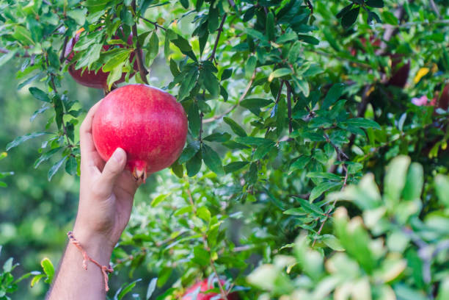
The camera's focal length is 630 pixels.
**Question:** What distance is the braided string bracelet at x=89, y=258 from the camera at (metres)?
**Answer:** I'd say 0.709 metres.

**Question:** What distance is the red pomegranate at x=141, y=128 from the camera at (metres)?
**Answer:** I'd say 0.597 metres.

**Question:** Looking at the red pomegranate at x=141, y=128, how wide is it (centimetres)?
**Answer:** Just about 9.0 centimetres.

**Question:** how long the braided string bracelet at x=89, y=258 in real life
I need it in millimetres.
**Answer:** About 80 millimetres.

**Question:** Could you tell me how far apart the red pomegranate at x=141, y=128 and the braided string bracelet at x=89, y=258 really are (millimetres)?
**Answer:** Somewhere around 195 millimetres.

